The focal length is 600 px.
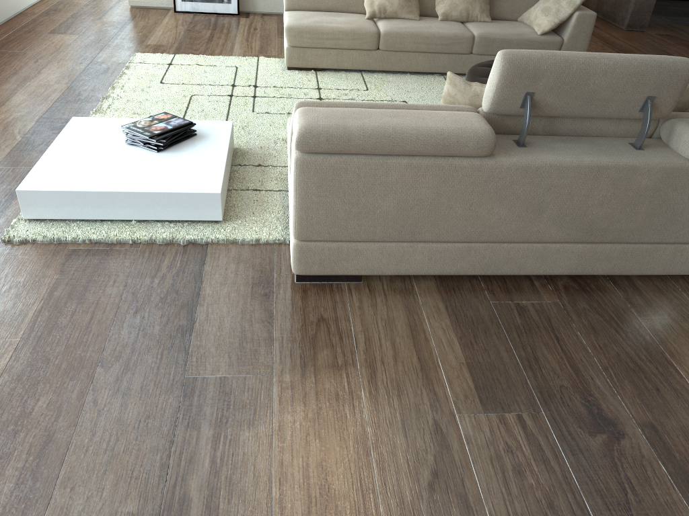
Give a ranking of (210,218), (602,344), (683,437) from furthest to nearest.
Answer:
(210,218) > (602,344) > (683,437)

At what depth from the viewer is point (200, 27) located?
6030 millimetres

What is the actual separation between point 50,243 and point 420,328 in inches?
65.8

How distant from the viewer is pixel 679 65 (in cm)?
230

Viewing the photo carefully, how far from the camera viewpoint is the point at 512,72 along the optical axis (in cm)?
225

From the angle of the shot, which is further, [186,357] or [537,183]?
[537,183]

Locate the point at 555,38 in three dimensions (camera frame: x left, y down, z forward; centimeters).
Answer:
(-177, -184, 500)

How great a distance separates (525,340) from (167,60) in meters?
3.94

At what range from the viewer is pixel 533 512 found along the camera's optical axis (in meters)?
1.69

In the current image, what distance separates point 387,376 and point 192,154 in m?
1.66

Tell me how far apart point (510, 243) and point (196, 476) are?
153 centimetres

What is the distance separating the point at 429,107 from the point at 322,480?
1.50 meters

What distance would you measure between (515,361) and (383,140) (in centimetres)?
95

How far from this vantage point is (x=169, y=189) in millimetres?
2751

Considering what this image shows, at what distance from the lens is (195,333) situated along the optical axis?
2.22 metres

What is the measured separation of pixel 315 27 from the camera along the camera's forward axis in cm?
478

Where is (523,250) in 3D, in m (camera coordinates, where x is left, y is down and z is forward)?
(-0.75, -0.03, 2.51)

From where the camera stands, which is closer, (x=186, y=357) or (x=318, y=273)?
(x=186, y=357)

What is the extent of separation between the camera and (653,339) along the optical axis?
2362 millimetres

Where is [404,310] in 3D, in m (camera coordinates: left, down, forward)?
(-0.24, 0.21, 2.41)

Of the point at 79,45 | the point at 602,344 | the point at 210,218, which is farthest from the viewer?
the point at 79,45

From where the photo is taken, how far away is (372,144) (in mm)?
2182

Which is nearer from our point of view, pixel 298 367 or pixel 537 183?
pixel 298 367
